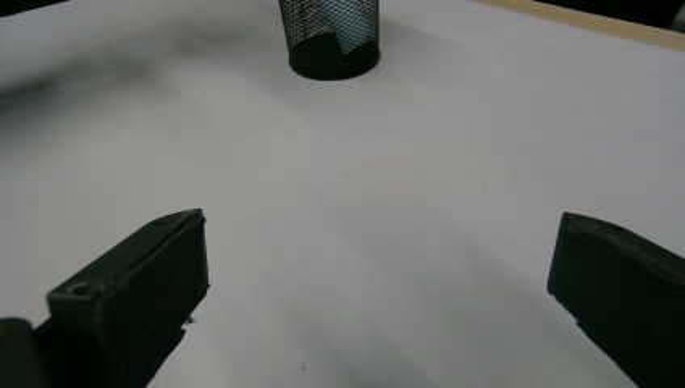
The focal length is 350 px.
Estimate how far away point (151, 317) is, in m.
0.07
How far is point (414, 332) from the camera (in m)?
0.15
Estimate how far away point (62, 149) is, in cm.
26.1
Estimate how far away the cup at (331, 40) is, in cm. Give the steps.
Actual size ≈ 7.7 cm
Opposite edges: (286, 40), (378, 40)
Size in pixels = 378 - 286 = 92 px
Distance = focal length · actual size / size in pixels = 350 · 7.7 / 92 = 29.3 cm
